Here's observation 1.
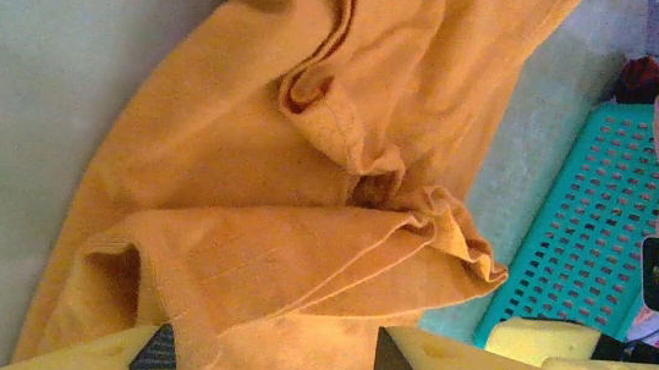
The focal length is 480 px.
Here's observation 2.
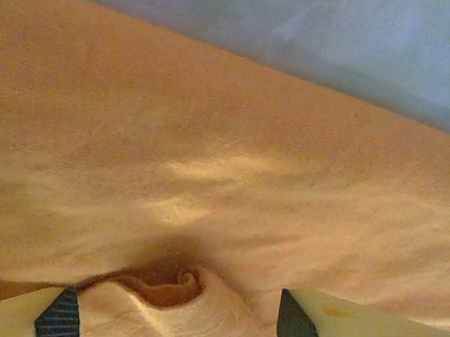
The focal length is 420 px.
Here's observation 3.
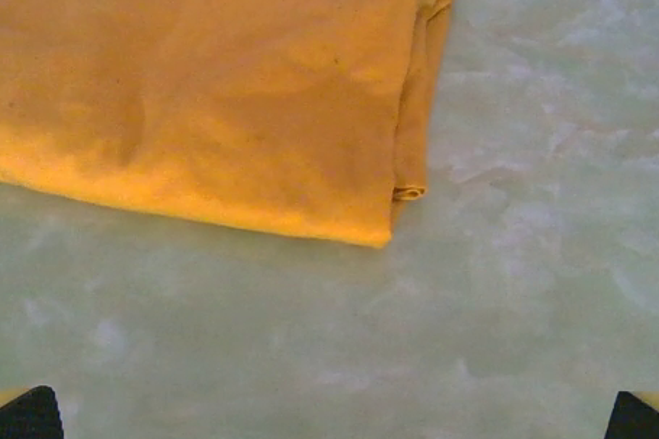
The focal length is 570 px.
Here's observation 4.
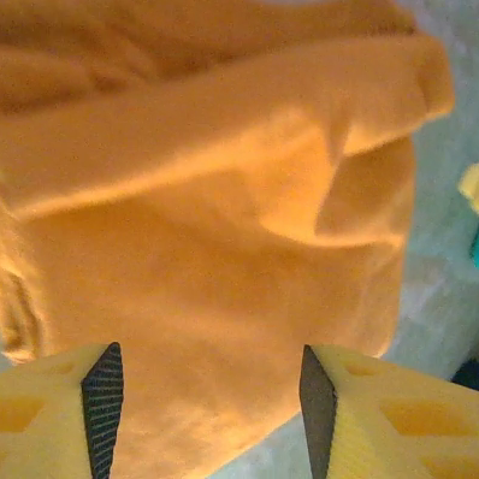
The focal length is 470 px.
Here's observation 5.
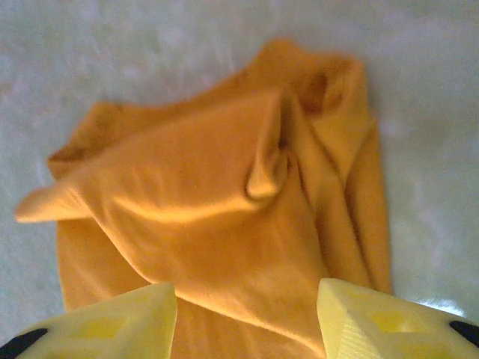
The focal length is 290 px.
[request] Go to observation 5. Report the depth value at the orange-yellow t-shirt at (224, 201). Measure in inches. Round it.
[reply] The camera is separated from the orange-yellow t-shirt at (224, 201) by 5 inches.
